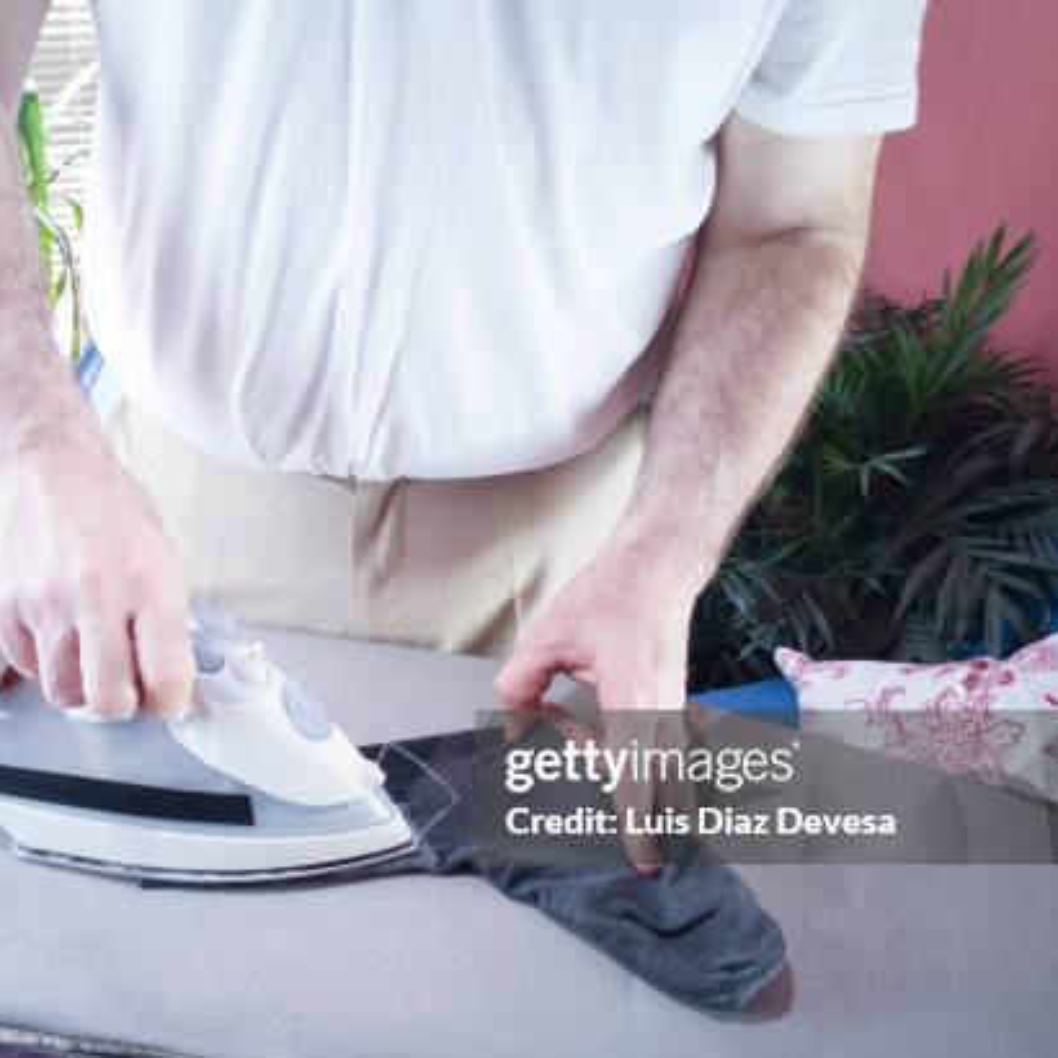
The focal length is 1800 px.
- Depth estimate for the steam iron, please.
A: 185.8 cm
B: 91.7 cm
- B
- Depth estimate for point (x=987, y=950), please.
A: 87.1 cm
B: 329.9 cm
C: 169.5 cm
- A
- Depth estimate for the grey sock, please.
A: 39.9 cm
B: 192.5 cm
C: 87.6 cm
D: 422.9 cm
- C
